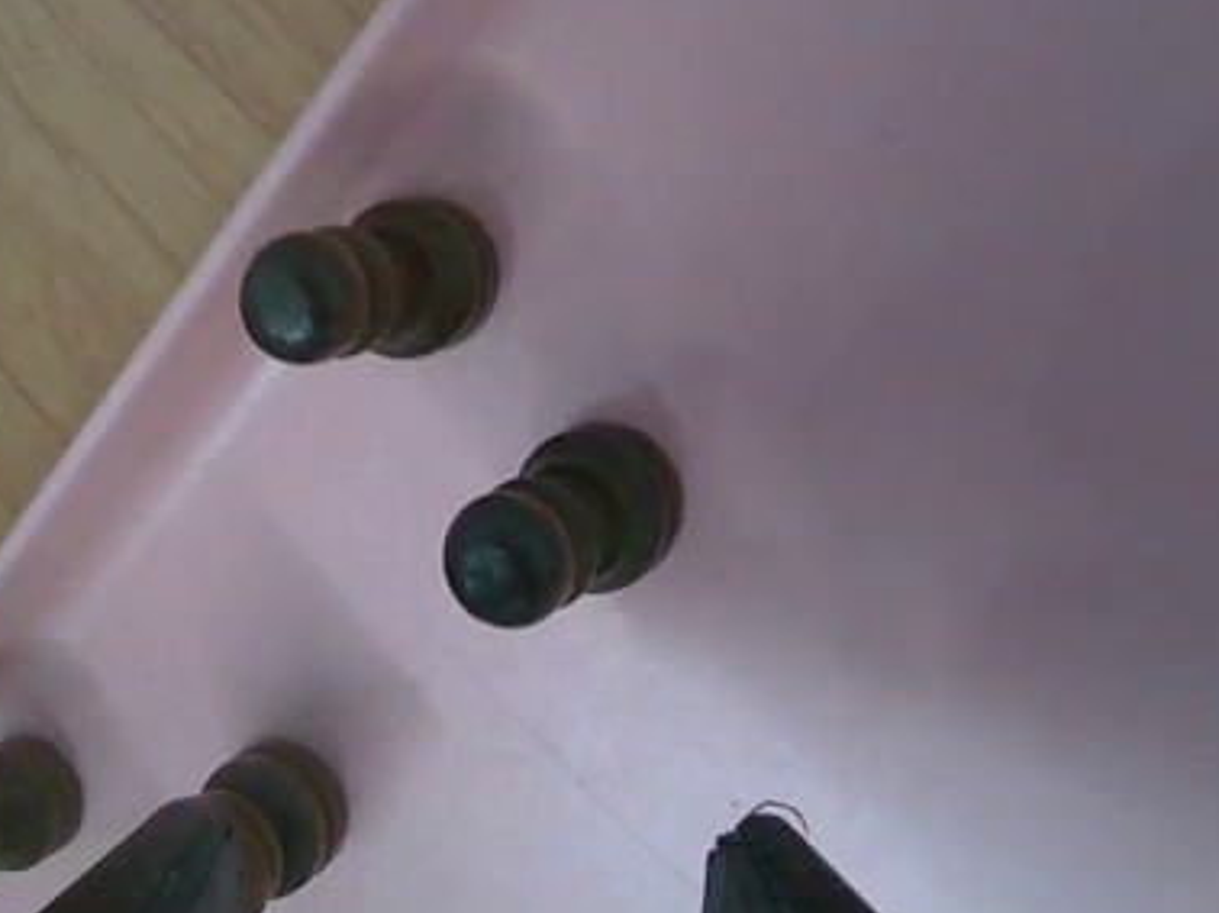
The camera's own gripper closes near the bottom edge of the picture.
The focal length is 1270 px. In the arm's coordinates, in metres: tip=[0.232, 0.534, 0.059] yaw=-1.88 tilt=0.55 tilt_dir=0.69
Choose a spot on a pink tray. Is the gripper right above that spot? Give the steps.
Pink tray: pixel (952, 69)
Where the gripper would land: (647, 720)
Gap right in the picture ≈ 0.024 m
Gap up in the picture ≈ 0.061 m
Picture right, in the arm's axes = (cos(yaw), sin(yaw)) = (cos(-1.88), sin(-1.88)) = (-0.304, -0.953)
Picture up, in the arm's axes = (-sin(yaw), cos(yaw)) = (0.953, -0.304)
Move = gap right * picture right + gap up * picture up = 0.024 * (-0.304, -0.953) + 0.061 * (0.953, -0.304) = (0.051, -0.041) m
New position = tip + move = (0.232, 0.534) + (0.051, -0.041) = (0.283, 0.493) m
Distance to move = sqrt(0.051^2 + (-0.041)^2) = 0.065 m
Lined up (within 0.02 m)? 0.065 >= 0.02, so no
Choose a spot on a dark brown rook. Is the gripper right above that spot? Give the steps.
Dark brown rook: pixel (4, 817)
Where the gripper would land: (647, 720)
Gap right in the picture ≈ -0.079 m
Gap up in the picture ≈ -0.024 m
Picture right, in the arm's axes = (cos(yaw), sin(yaw)) = (cos(-1.88), sin(-1.88)) = (-0.304, -0.953)
Picture up, in the arm's axes = (-sin(yaw), cos(yaw)) = (0.953, -0.304)
Move = gap right * picture right + gap up * picture up = -0.079 * (-0.304, -0.953) + (-0.024) * (0.953, -0.304) = (0.001, 0.083) m
New position = tip + move = (0.232, 0.534) + (0.001, 0.083) = (0.233, 0.617) m
Distance to move = sqrt(0.001^2 + 0.083^2) = 0.083 m
Lined up (within 0.02 m)? 0.083 >= 0.02, so no
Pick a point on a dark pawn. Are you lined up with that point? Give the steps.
Dark pawn: pixel (585, 521)
Where the gripper would land: (647, 720)
Gap right in the picture ≈ 0.001 m
Gap up in the picture ≈ 0.024 m
Picture right, in the arm's axes = (cos(yaw), sin(yaw)) = (cos(-1.88), sin(-1.88)) = (-0.304, -0.953)
Picture up, in the arm's axes = (-sin(yaw), cos(yaw)) = (0.953, -0.304)
Move = gap right * picture right + gap up * picture up = 0.001 * (-0.304, -0.953) + 0.024 * (0.953, -0.304) = (0.023, -0.008) m
New position = tip + move = (0.232, 0.534) + (0.023, -0.008) = (0.255, 0.526) m
Distance to move = sqrt(0.023^2 + (-0.008)^2) = 0.024 m
Lined up (within 0.02 m)? 0.024 >= 0.02, so no
